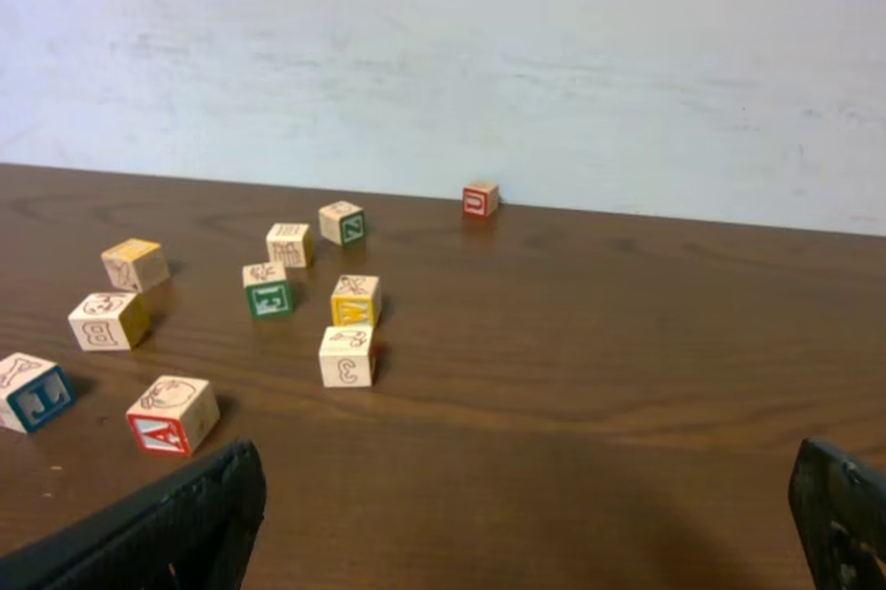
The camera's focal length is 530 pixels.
Prompt: If the blue-printed cube at x=31, y=390 is going to bump into the yellow-tinted block at x=355, y=302 by moving sideways, it has to move which way in the picture, right or left?
Response: right

Prompt: If you tore the picture into two strips with a vertical tear separating the whitish block at x=348, y=354 from the red-edged block at x=171, y=415, which strip would the whitish block at x=348, y=354 be on, the right or left strip?
Response: right

Prompt: If a tool sweeps the blue-printed cube at x=31, y=390 rightward in the camera image, does the blue-printed cube at x=31, y=390 get closer to the yellow-tinted block at x=355, y=302?
Response: yes

Prompt: The red-edged block at x=171, y=415 sits toward which compass direction, west or east, if this photo was taken with the camera level and looking north?
Response: west

